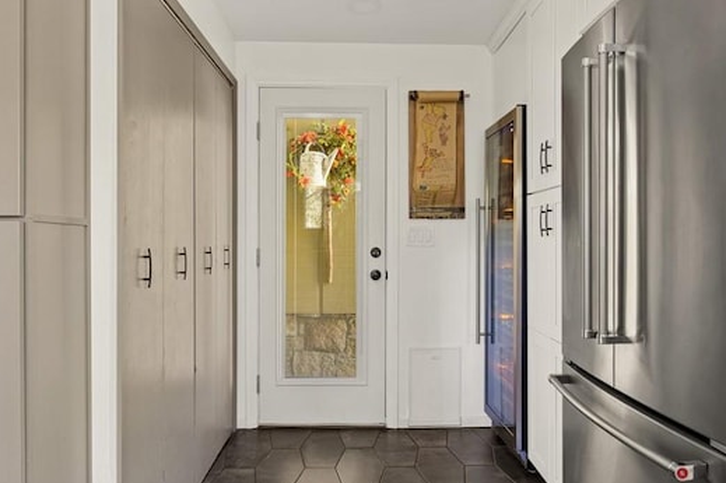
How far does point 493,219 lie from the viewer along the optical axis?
353 cm

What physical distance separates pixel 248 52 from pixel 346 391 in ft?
7.27

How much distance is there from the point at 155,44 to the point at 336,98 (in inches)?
67.4

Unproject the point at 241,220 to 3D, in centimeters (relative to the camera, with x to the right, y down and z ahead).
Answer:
(-75, -13, 376)

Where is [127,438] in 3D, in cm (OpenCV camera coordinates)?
(-75, 63, 197)

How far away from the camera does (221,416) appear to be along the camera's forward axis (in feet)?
11.1

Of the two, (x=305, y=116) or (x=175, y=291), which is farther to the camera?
(x=305, y=116)

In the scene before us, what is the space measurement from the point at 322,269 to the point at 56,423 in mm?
2357

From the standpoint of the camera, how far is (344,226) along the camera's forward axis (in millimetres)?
3857

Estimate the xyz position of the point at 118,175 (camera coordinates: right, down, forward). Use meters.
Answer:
(-0.75, -0.20, 1.86)

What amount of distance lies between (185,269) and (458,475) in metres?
1.67

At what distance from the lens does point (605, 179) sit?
1.51m

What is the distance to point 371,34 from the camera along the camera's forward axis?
3.62 m

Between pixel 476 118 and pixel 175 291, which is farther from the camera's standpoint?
pixel 476 118

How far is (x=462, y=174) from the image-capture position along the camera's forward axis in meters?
3.80

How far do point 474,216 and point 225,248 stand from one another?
60.9 inches

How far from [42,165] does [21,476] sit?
2.39ft

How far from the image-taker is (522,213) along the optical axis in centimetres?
302

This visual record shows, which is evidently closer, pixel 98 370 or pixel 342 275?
pixel 98 370

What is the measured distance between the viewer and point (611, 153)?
4.93 ft

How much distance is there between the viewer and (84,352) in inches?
68.5

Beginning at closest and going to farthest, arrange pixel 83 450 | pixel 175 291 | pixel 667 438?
1. pixel 667 438
2. pixel 83 450
3. pixel 175 291

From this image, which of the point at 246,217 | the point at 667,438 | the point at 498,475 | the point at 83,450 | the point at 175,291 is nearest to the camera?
the point at 667,438
